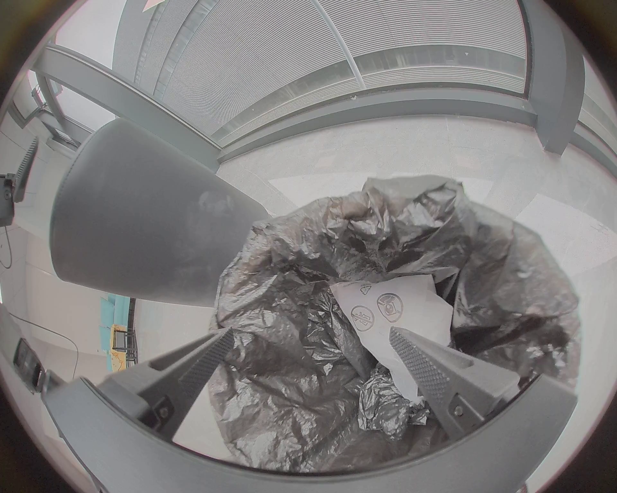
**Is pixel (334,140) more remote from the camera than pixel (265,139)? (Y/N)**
N

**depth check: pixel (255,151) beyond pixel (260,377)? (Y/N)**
Y

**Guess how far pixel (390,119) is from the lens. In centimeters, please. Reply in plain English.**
It's about 33.2cm away.

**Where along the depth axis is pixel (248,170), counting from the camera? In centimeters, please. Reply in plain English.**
About 63.3cm from the camera.

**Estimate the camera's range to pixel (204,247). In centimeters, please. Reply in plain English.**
It's about 24.4cm away.

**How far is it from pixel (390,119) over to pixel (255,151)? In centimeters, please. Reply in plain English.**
Just about 55.8cm.

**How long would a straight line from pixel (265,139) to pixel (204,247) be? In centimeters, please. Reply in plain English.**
Roughly 57.3cm.

